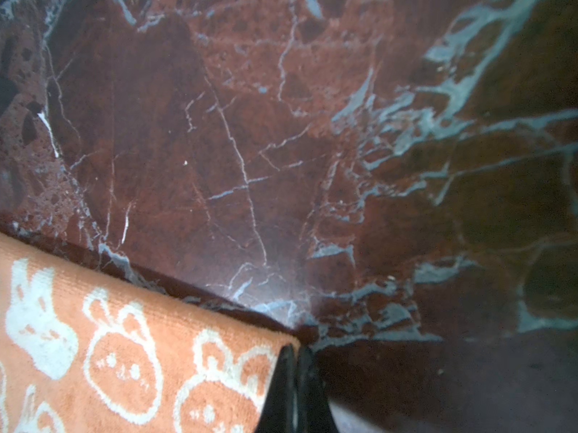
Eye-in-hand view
> Give the depth of the point at (294, 165) relative to the camera.
93 millimeters.
> Please tell me the depth of the point at (33, 355) as seen from the camera.
149 millimeters.
> Which is the more distant of the point at (193, 291) and the point at (71, 328)?
The point at (71, 328).
> Estimate the distance that separates the point at (33, 355) and the point at (193, 291).
125 millimeters.
